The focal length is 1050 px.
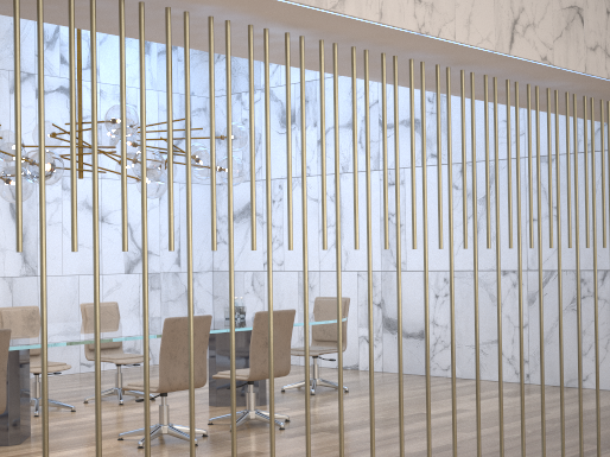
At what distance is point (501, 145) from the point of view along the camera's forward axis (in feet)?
39.4

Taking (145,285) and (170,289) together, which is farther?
(170,289)

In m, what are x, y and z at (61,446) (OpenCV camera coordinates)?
(-1.88, 1.68, 7.99)

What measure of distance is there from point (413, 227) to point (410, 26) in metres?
1.05

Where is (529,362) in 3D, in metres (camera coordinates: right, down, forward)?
(2.47, 1.48, 11.75)

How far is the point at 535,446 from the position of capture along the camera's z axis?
7.91 metres

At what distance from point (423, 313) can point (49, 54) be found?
5.62 metres

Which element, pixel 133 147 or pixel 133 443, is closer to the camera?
pixel 133 443

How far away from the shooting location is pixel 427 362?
18.2ft

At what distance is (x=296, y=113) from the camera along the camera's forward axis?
46.1 feet

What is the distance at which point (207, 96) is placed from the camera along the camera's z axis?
49.5ft

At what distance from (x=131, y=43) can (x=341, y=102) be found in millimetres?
2969

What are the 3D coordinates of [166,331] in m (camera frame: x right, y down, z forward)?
(-1.05, 0.78, 7.92)

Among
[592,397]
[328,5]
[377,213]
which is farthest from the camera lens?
[377,213]

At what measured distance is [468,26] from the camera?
5.41 m

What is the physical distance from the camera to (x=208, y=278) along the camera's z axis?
49.2 feet

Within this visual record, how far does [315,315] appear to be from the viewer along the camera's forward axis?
10893 mm

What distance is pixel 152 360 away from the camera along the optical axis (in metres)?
14.2

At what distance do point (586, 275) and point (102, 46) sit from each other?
265 inches

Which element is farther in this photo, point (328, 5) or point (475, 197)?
point (475, 197)

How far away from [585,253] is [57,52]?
6808 mm

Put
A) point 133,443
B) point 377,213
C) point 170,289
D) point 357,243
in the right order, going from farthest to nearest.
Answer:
point 170,289 → point 377,213 → point 133,443 → point 357,243

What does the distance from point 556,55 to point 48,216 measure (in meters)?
8.30
